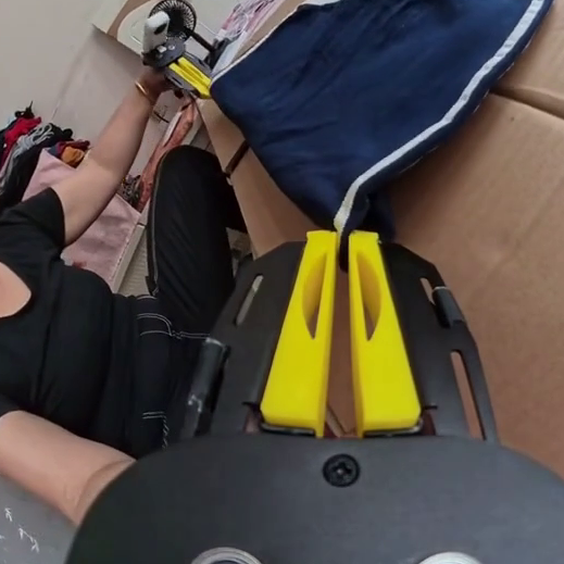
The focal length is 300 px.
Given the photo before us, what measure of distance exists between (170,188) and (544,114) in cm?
119.5

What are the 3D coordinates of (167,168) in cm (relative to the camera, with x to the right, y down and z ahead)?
(-48.5, -44.5, 117.9)

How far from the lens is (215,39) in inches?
67.88

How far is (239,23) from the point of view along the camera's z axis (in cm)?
154.1

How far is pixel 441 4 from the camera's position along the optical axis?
0.30 meters

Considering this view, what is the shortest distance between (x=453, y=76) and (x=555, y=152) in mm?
165

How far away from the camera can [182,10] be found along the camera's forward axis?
4.556 feet

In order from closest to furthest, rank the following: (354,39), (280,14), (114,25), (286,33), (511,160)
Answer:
(511,160) < (354,39) < (286,33) < (280,14) < (114,25)

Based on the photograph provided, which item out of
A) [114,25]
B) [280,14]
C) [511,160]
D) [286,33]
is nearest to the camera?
[511,160]

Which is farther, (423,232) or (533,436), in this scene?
(423,232)

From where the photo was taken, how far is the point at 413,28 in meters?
0.35

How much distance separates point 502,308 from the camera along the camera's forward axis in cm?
22.3

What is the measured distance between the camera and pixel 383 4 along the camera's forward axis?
0.42 metres

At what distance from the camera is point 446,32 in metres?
0.29

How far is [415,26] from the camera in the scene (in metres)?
0.35

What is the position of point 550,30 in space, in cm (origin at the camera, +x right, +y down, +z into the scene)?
(31.7, -30.3, 18.9)

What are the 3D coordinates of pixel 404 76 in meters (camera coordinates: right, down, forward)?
(0.162, -0.284, 0.337)

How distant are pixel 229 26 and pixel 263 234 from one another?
6.466 ft

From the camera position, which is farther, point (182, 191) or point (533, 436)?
point (182, 191)

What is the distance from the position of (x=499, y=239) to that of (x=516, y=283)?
0.05 metres

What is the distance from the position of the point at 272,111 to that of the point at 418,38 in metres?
0.34

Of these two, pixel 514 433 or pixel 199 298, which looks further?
pixel 199 298

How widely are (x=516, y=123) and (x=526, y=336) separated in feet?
0.73
